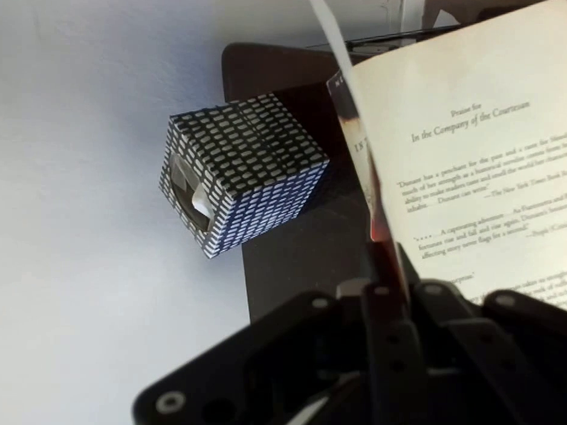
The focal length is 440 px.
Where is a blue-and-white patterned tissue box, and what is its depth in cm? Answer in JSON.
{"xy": [244, 166], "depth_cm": 42.8}
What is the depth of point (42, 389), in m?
0.825
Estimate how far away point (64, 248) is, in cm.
75.5
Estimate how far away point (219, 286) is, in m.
1.054
